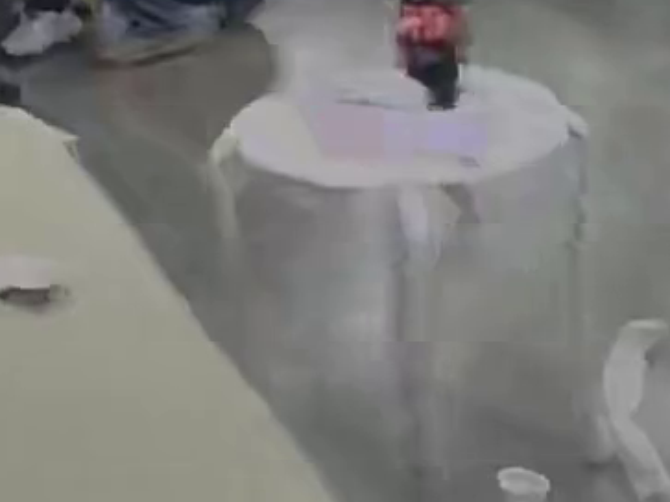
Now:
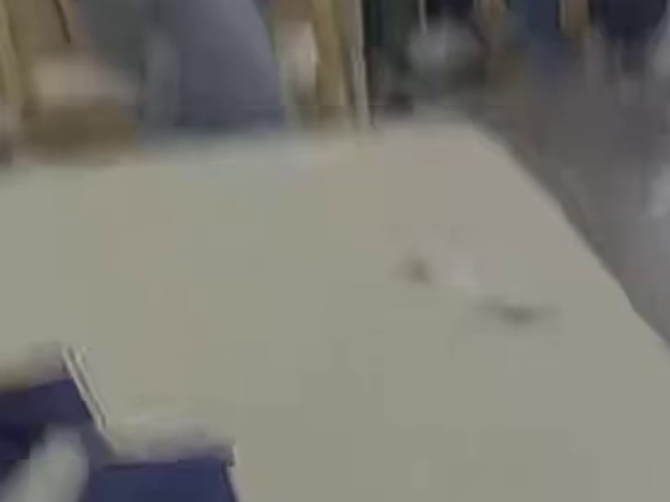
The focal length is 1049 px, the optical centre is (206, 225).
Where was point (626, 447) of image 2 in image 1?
[132, 432]
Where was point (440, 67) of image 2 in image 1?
[43, 55]
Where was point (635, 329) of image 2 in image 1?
[156, 298]
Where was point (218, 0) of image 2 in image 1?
out of view
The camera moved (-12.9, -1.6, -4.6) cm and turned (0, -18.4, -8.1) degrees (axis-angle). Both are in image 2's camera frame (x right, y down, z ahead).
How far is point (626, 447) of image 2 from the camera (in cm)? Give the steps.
In image 1: (132, 432)
Lens distortion: too large to triangulate
Estimated depth ≈ 58.7 cm
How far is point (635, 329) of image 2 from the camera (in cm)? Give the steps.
In image 1: (156, 298)
Lens distortion: too large to triangulate
Estimated depth ≈ 71.6 cm
